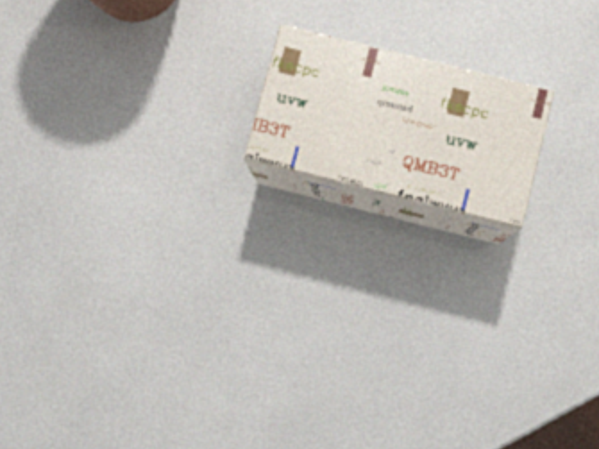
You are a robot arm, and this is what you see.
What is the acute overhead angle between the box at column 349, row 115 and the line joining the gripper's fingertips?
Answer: 14°.
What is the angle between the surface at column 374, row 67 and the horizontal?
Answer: 0°.
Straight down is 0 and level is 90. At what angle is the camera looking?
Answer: 10°.
